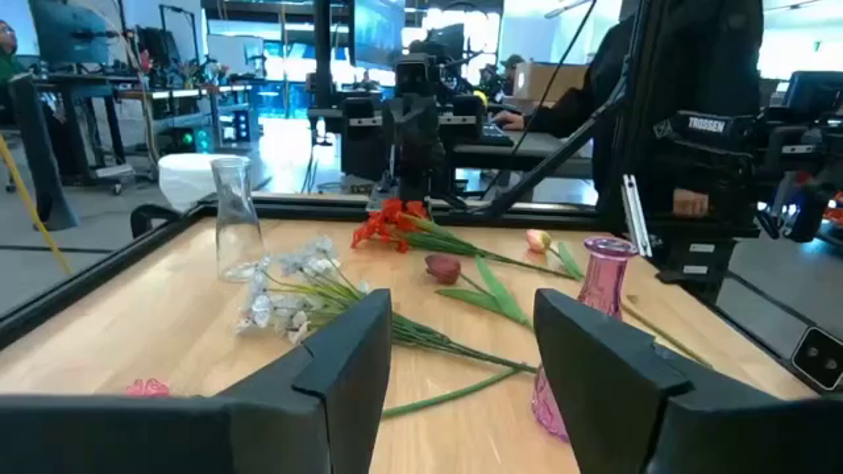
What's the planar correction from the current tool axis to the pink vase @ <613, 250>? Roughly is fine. Right: 11 cm, down: 4 cm
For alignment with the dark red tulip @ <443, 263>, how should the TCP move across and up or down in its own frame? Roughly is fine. Right: 1 cm, down: 16 cm
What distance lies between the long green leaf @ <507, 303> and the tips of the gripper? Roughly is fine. 41 cm
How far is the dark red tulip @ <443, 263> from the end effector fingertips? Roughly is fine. 44 cm
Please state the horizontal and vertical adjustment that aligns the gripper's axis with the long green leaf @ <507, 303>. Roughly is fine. Right: 9 cm, down: 19 cm
